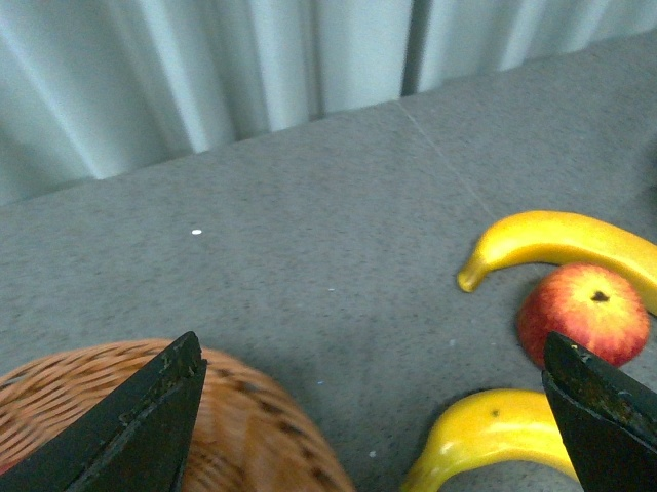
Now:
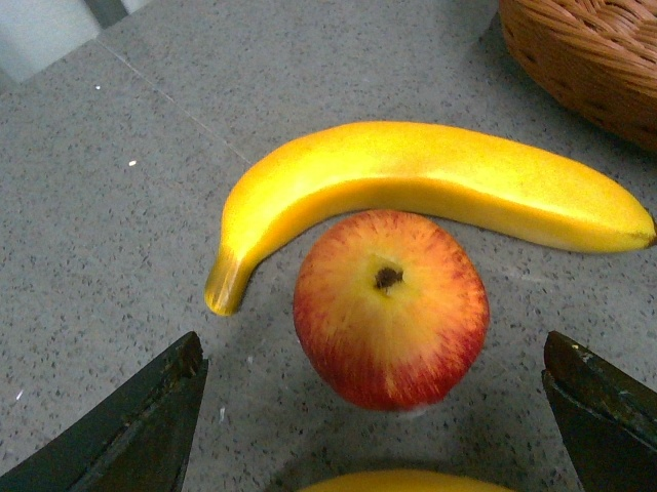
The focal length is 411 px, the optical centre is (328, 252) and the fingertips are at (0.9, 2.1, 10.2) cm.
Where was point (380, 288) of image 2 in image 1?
[595, 300]
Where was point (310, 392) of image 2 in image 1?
[507, 351]
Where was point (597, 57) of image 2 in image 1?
out of view
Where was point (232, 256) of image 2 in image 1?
[483, 260]
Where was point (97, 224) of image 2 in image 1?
[388, 213]
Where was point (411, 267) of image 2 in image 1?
[615, 296]
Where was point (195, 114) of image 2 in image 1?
[457, 170]
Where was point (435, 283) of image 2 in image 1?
[627, 308]
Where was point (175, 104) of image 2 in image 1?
[445, 159]
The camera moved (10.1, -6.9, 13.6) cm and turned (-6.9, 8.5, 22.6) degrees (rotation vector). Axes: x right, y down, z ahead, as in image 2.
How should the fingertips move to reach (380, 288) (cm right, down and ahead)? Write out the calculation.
Match in image 1: (595, 300)
Lens distortion: small
Corrected for the turn = (595, 300) rotated by (6.9, -8.5, -22.6) degrees = (507, 162)
Shift in x = 507 - 380 = 127 px
Pixels from centre = 507 - 328 = 179 px
Depth = (focal length · move right - pixels from centre · move ahead) / shift = (411 · 10.1 - 179 · 13.6) / 127 = (4151.1 - 2434.4) / 127 = 1716.7 / 127 = 13.5 cm
Right of the camera = (x - centre x) · depth / focal length = (380 - 328) · 13.5 / 411 = 1.7 cm
Down from the camera = (y - centre y) · depth / focal length = (288 - 252) · 13.5 / 411 = 1.2 cm
From the fingertips = (right, down, depth) - fingertips = (1.7, 1.2, 13.5) - (0.9, 2.1, 10.2) = (0.8, -0.9, 3.3) cm
Would closing now pinch that exact spot? no
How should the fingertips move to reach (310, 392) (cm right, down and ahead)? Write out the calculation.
Match in image 1: (507, 351)
Lens distortion: small
Corrected for the turn = (507, 351) rotated by (6.9, -8.5, -22.6) degrees = (451, 238)
Shift in y = 238 - 392 = -154 px
Pixels from centre = 238 - 252 = -14 px
Depth = (focal length · move down - pixels from centre · move ahead) / shift = (411 · (-6.9) - (-14) · 13.6) / (-154) = (-2835.9 - (-190.4)) / (-154) = -2645.5 / (-154) = 17.2 cm
Right of the camera = (x - centre x) · depth / focal length = (310 - 328) · 17.2 / 411 = -0.8 cm
Down from the camera = (y - centre y) · depth / focal length = (392 - 252) · 17.2 / 411 = 5.9 cm
From the fingertips = (right, down, depth) - fingertips = (-0.8, 5.9, 17.2) - (0.9, 2.1, 10.2) = (-1.7, 3.8, 7.0) cm
Would closing now pinch that exact spot? no
